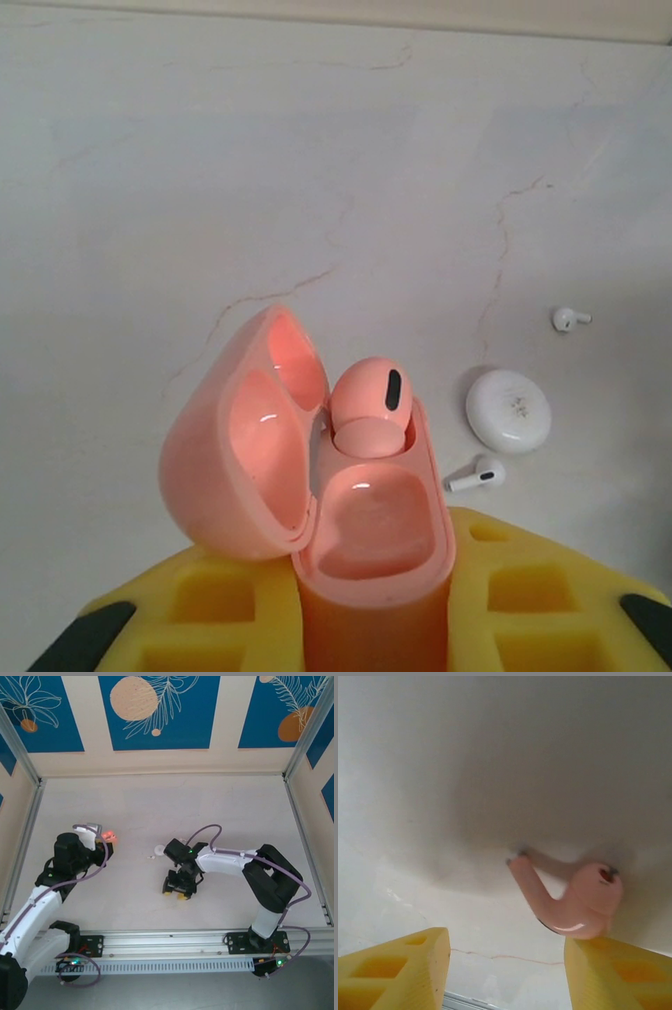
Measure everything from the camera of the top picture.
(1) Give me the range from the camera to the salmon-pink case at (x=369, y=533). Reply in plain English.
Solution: The salmon-pink case at (x=369, y=533) appears at a camera distance of 3.1 inches.
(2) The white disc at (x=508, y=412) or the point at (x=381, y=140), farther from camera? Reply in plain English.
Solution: As for the white disc at (x=508, y=412) and the point at (x=381, y=140), the farther away is the point at (x=381, y=140).
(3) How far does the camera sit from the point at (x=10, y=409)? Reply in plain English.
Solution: The point at (x=10, y=409) has a depth from the camera of 10.1 inches.
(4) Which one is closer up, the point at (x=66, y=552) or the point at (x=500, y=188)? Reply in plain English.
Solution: Between the point at (x=66, y=552) and the point at (x=500, y=188), the one more in the foreground is the point at (x=66, y=552).
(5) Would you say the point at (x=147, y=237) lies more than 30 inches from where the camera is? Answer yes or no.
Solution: No.
